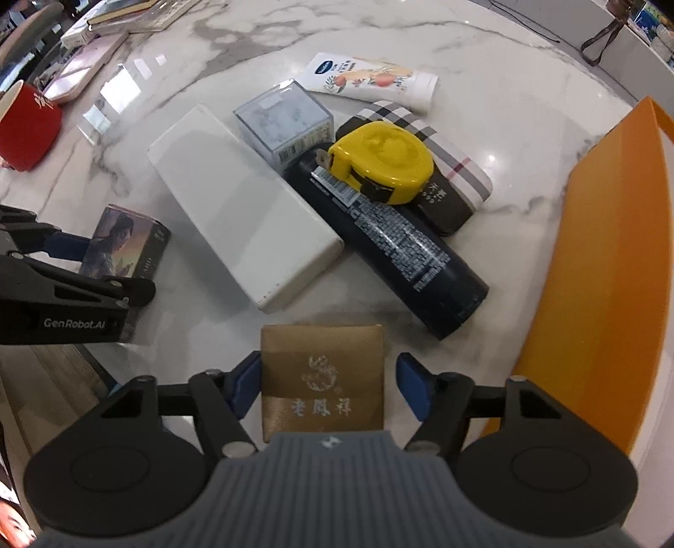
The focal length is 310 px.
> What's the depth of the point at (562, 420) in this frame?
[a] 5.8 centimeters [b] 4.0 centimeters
a
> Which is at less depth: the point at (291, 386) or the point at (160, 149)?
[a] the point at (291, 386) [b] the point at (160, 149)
a
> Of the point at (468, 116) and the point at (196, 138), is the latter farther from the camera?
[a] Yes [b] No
b
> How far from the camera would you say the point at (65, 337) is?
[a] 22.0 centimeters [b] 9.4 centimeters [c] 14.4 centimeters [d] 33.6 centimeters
b
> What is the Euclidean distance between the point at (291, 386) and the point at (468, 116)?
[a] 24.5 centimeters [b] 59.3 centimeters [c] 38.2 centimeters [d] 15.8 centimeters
a
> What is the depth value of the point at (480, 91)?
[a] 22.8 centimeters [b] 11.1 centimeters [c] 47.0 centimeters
a
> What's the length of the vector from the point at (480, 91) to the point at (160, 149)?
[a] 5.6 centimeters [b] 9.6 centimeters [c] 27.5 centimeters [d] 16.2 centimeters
c
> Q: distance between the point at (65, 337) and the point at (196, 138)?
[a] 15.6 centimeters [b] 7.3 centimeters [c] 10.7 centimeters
a
